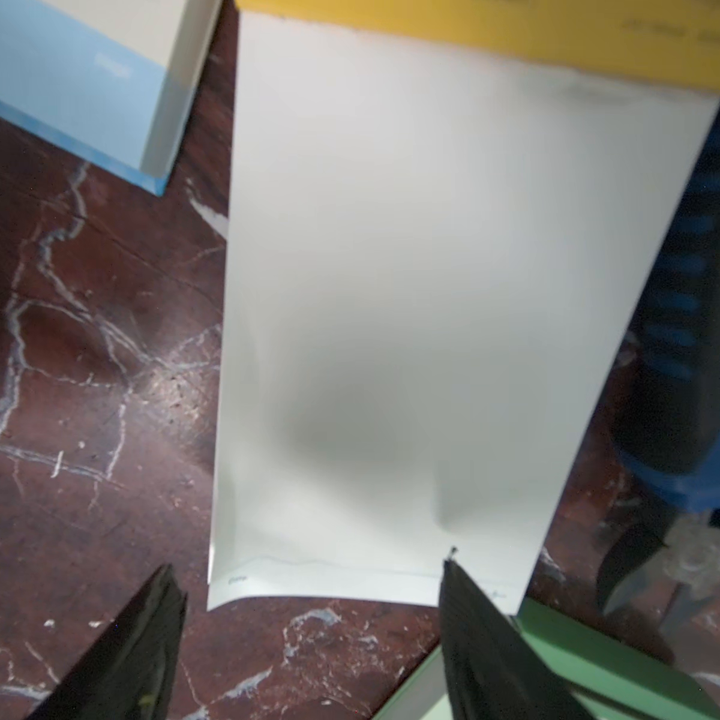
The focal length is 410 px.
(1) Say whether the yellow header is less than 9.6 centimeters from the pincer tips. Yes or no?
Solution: No
